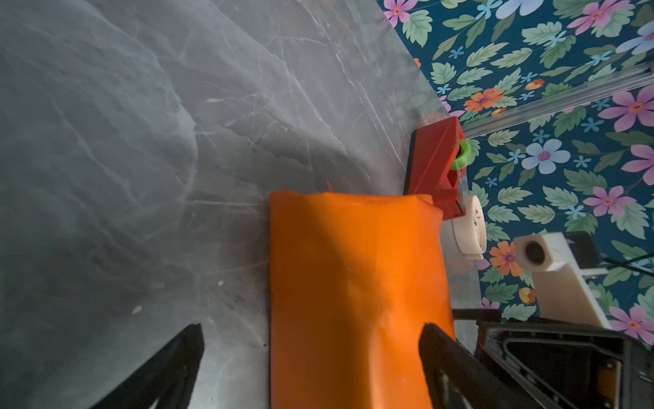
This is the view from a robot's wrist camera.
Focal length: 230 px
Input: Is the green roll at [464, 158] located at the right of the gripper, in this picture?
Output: yes
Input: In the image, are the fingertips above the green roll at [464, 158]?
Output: no
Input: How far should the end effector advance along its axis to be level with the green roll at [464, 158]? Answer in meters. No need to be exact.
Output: 0.26 meters
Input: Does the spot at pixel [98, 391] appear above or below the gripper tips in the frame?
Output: below
